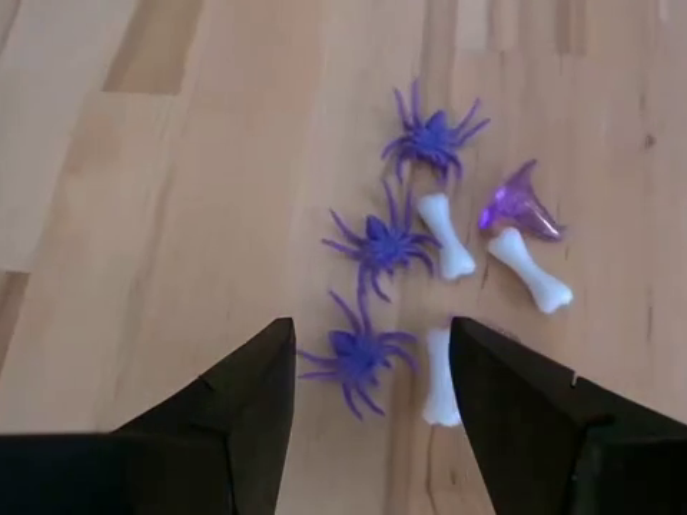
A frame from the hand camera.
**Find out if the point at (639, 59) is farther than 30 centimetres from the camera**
No.

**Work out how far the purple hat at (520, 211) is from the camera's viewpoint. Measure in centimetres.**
13 centimetres.

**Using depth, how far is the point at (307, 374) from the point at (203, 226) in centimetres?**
6 centimetres.

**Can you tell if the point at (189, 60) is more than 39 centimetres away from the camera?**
No.

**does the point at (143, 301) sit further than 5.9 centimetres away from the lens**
Yes.

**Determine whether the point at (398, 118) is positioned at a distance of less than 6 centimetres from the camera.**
No.

